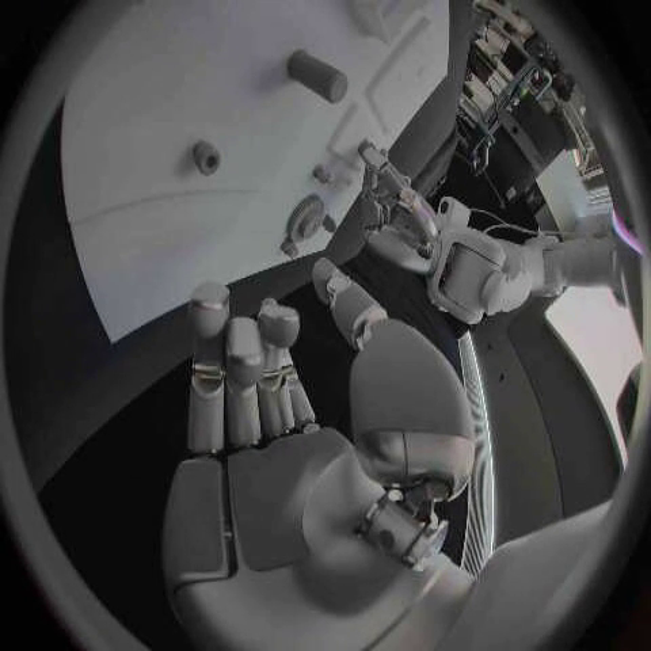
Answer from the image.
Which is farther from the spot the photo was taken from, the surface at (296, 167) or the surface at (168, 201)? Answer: That's the surface at (296, 167).
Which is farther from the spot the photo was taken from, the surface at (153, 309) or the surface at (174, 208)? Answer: That's the surface at (153, 309).
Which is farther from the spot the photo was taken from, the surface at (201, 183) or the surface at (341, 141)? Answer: That's the surface at (341, 141).
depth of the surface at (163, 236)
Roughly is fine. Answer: 92 mm.
